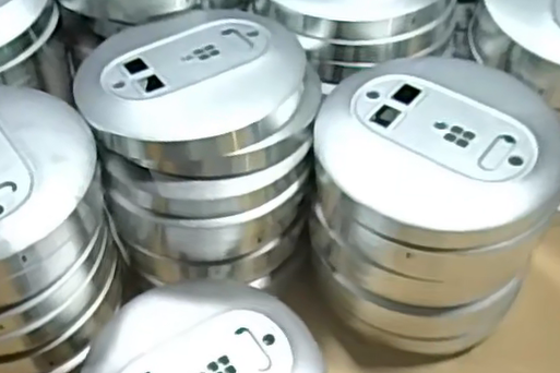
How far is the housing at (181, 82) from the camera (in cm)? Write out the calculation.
Edges: (72, 92), (320, 92)
Physical size ≈ 15.2 cm
Size in pixels = 320 - 72 = 248 px
Focal length ≈ 710 px
Distance from the camera = focal length * physical size / size in pixels = 710 * 15.2 / 248 = 43.5 cm
